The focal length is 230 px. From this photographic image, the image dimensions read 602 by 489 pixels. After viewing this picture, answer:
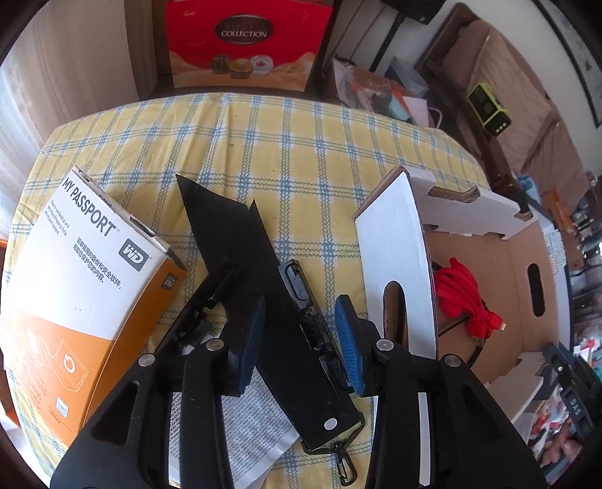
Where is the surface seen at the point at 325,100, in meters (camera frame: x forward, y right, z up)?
(0.464, 0.061, 0.328)

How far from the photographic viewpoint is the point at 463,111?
44.1cm

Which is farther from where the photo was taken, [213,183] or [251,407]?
[213,183]

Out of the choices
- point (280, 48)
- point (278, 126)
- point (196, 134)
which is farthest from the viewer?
point (280, 48)

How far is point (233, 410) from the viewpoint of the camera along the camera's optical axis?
0.318 ft

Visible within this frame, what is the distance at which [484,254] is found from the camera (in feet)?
0.63

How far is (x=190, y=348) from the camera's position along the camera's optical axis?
107 millimetres

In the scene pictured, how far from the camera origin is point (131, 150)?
0.14 meters

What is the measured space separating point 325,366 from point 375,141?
0.660 ft

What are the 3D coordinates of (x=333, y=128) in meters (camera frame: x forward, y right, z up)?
(0.196, 0.032, 0.107)

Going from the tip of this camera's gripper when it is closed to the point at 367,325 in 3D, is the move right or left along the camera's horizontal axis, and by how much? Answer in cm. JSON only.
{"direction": "right", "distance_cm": 3.0}

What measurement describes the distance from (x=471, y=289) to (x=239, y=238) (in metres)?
0.17

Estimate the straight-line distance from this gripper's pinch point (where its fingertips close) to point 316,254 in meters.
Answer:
0.04

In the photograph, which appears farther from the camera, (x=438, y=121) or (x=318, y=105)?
(x=438, y=121)

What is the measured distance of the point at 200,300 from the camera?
4.56 inches

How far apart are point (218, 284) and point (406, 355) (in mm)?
99

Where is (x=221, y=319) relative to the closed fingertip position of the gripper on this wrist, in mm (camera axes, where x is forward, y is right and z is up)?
(-10, -43, -8)

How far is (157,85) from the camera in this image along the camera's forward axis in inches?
16.03

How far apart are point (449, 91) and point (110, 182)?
0.83 m

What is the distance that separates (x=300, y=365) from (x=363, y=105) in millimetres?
566

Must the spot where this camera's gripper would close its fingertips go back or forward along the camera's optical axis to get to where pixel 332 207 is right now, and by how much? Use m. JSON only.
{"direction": "forward", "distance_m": 0.035}

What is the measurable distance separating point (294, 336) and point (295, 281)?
3.2 centimetres

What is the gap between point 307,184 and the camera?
0.548 feet

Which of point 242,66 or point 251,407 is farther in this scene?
point 242,66

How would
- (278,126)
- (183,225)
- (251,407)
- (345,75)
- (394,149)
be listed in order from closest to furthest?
1. (251,407)
2. (183,225)
3. (278,126)
4. (394,149)
5. (345,75)

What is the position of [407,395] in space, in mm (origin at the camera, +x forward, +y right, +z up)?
(52, 32, -45)

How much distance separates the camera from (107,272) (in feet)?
0.25
